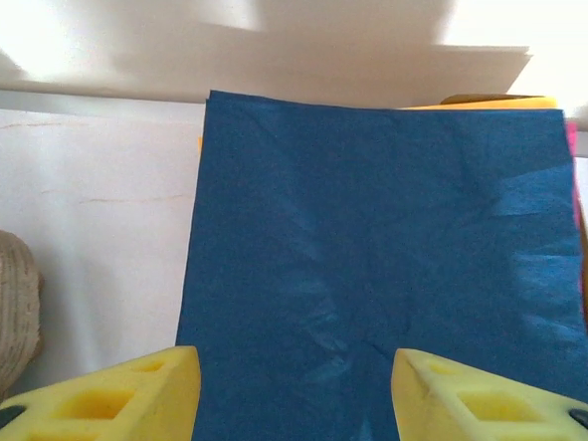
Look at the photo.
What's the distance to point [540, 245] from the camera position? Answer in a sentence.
The depth is 19.9 centimetres.
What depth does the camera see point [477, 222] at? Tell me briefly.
About 20.4 centimetres from the camera.
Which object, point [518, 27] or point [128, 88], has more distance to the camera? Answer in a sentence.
Point [128, 88] is further.
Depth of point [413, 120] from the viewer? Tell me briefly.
Somewhere near 22.5 centimetres.
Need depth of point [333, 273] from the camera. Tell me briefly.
20.1 centimetres, roughly.
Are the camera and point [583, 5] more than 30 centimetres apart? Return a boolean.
false
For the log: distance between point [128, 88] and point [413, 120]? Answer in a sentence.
It's about 23.9 centimetres.
